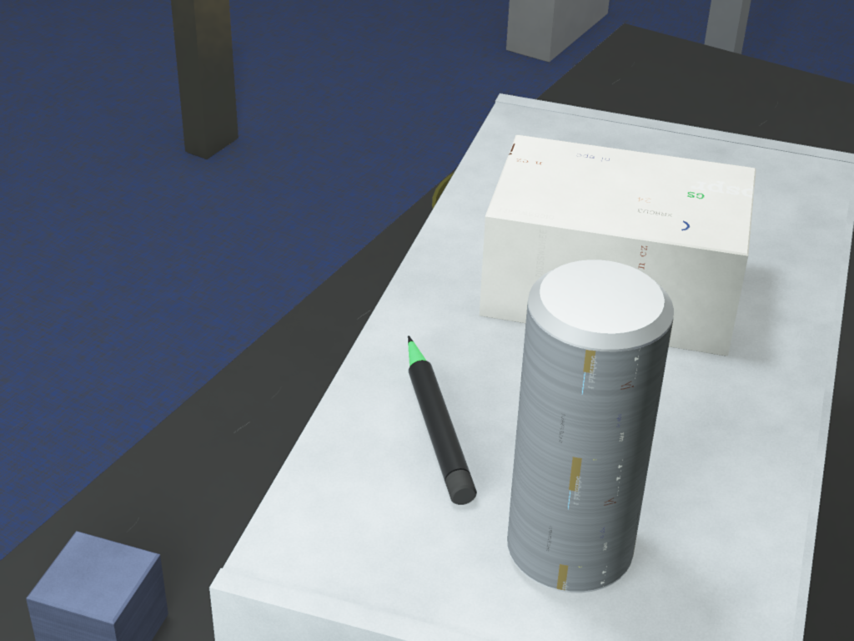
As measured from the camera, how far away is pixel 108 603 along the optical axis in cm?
76.1

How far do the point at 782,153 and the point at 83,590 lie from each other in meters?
0.493

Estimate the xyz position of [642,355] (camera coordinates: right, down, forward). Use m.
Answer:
(0.076, 0.012, 0.480)

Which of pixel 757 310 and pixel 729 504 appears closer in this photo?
pixel 729 504

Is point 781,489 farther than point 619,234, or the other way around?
point 619,234

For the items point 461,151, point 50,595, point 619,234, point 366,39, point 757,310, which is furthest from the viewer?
point 366,39

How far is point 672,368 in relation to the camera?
0.674 m

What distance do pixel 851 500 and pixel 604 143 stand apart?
0.299 meters

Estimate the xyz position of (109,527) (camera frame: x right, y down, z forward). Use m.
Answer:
(-0.206, 0.134, 0.881)

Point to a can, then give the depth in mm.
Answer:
(585, 421), 495 mm

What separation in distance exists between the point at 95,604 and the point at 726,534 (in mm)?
366

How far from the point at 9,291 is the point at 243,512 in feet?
6.287

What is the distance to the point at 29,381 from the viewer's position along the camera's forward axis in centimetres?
245.6

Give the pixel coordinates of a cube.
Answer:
(99, 593)

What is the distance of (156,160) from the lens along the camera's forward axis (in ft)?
10.103

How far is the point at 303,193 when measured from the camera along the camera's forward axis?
298.5 cm

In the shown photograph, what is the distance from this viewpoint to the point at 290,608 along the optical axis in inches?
21.46

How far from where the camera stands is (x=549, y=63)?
351.5 cm

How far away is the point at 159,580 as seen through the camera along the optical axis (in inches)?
31.50
